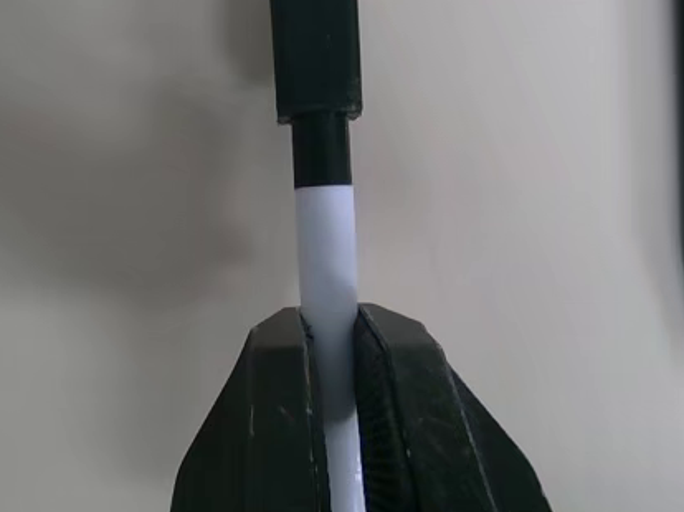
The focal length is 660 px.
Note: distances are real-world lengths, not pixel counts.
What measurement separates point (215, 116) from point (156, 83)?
0.012 meters

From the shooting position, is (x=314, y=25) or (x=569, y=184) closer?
(x=314, y=25)

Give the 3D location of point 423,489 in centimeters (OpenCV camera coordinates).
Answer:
(0.8, 2.2, 6.2)

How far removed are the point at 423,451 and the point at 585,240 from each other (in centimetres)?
7.3

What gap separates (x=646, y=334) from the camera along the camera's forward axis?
0.132 m

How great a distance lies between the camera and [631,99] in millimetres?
121

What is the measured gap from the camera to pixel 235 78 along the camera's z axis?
10.9 centimetres

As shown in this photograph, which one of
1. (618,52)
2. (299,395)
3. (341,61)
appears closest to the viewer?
(299,395)

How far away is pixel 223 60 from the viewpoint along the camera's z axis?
4.25 inches

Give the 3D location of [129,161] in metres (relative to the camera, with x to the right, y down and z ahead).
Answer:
(-0.037, -0.017, 0.109)

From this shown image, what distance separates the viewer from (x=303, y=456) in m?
0.065

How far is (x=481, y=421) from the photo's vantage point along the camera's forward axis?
0.072 m

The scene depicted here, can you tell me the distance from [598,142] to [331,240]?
0.188 ft

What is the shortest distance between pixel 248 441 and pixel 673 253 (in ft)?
0.323

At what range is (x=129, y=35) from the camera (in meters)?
0.105

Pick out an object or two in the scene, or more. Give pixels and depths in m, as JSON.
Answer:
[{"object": "white marker", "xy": [321, 243], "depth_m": 0.095}]

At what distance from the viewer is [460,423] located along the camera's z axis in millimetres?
70
